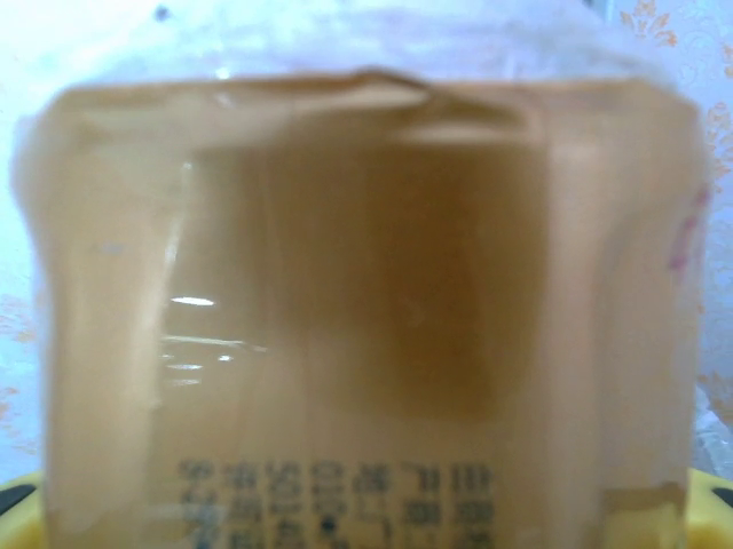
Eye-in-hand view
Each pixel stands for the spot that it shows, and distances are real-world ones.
**Give an estimate of the distance between point [704, 284] and point [711, 116].**
4.7 inches

**Give an estimate of the distance between point [709, 315] and point [37, 525].**
16.0 inches

**Give an estimate of the distance between point [715, 520] and point [16, 237].**
16.4 inches

